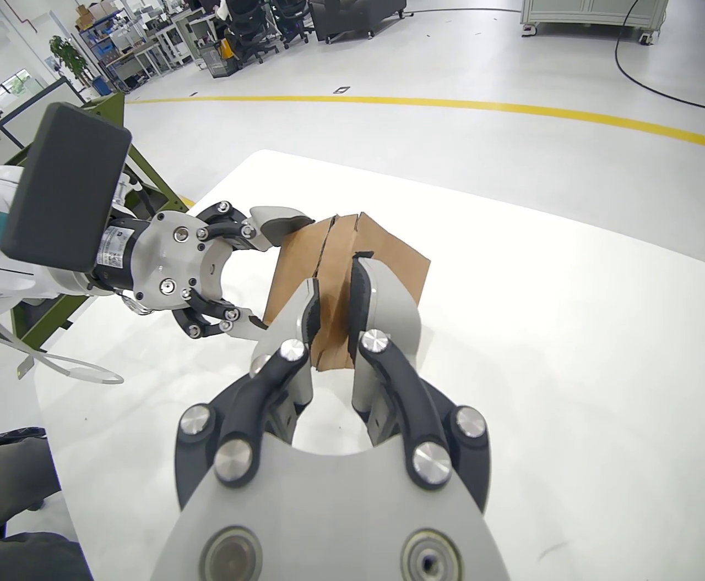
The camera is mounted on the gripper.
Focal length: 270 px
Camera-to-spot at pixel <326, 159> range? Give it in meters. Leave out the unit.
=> 1.70
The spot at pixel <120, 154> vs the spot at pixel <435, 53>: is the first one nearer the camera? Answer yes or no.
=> yes
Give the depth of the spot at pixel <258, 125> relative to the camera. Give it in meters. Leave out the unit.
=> 2.30
